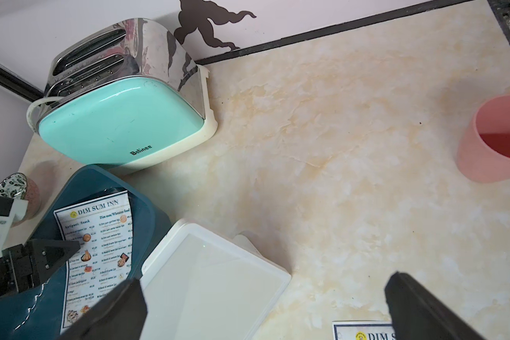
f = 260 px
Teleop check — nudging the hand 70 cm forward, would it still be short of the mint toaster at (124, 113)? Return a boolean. false
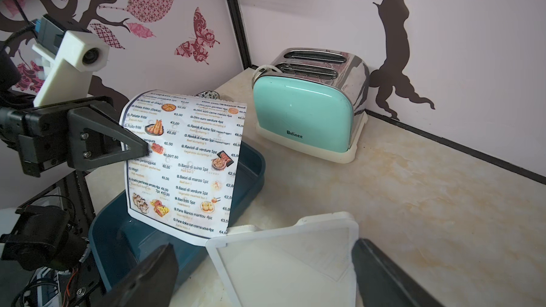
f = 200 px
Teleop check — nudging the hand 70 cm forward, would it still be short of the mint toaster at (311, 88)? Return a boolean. false
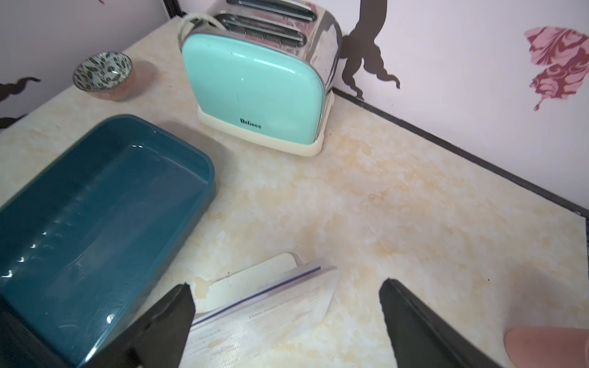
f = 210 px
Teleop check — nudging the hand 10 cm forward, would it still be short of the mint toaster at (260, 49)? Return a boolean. true
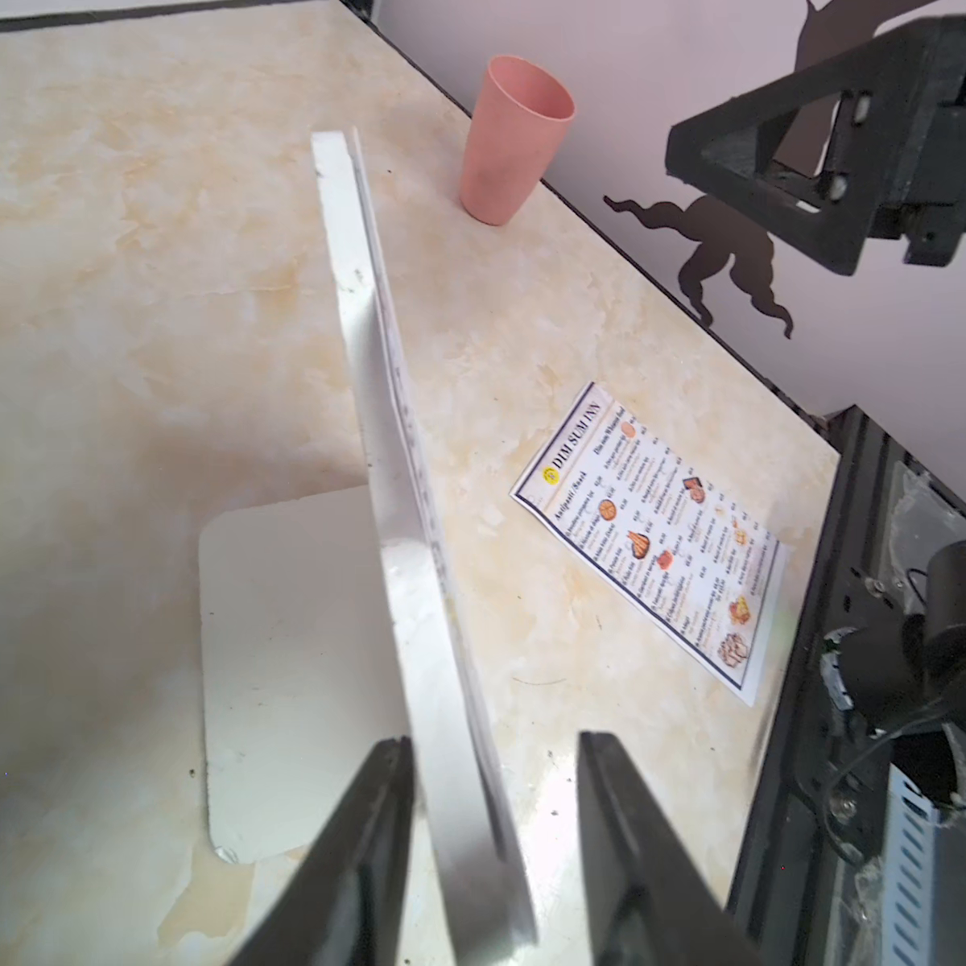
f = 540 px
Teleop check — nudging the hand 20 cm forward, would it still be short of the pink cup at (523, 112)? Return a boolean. true
